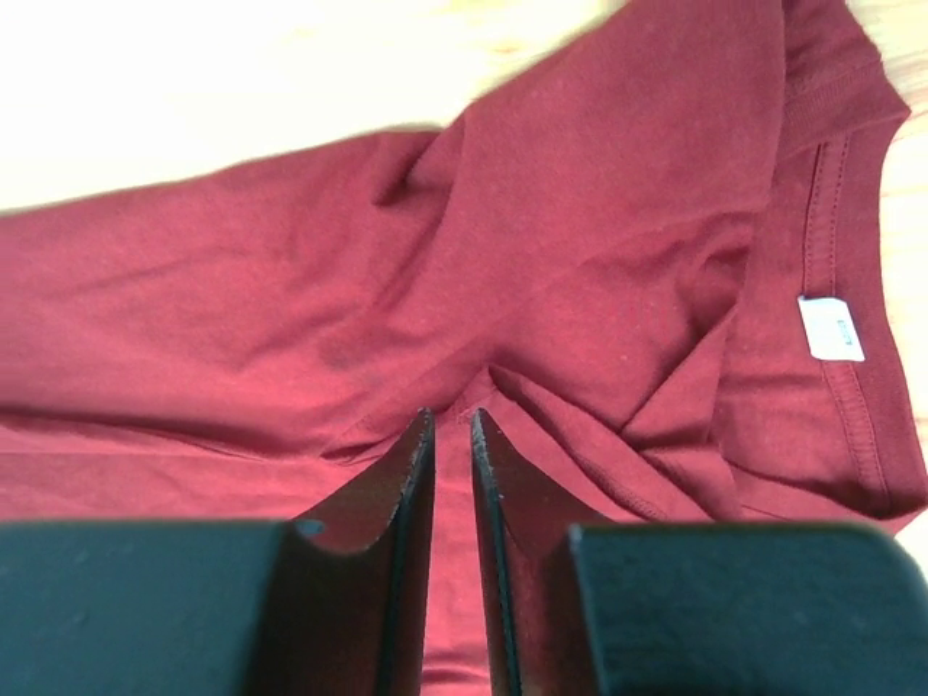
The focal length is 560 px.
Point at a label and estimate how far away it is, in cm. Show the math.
Location: (830, 328)
Edge pixels: (807, 335), (853, 323)
Size in the image = √((853 - 807)² + (335 - 323)²) = 48 px
Actual size ≈ 1.8 cm
Distance = focal length × actual size / size in the image = 560 × 1.8 / 48 = 21.0 cm
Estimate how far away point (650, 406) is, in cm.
23.2
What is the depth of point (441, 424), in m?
0.246
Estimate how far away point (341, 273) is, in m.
0.233
